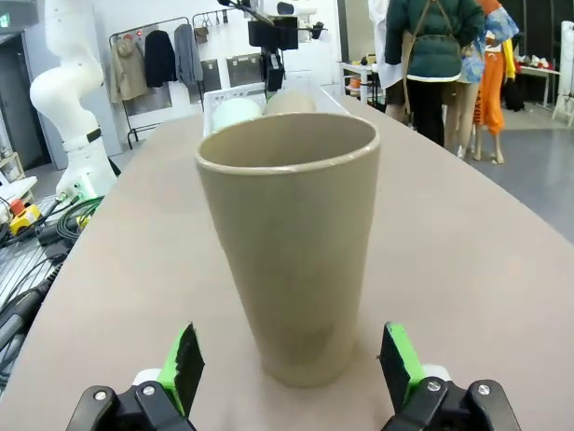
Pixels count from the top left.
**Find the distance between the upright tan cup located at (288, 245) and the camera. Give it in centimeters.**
~13.8 cm.

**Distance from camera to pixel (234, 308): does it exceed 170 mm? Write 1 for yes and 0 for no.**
1

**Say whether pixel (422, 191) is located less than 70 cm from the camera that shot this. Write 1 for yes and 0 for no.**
1

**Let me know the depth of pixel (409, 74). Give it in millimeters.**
~1661 mm.

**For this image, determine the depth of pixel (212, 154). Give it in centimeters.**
~16.5 cm.

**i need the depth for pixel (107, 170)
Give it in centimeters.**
~83.9 cm.

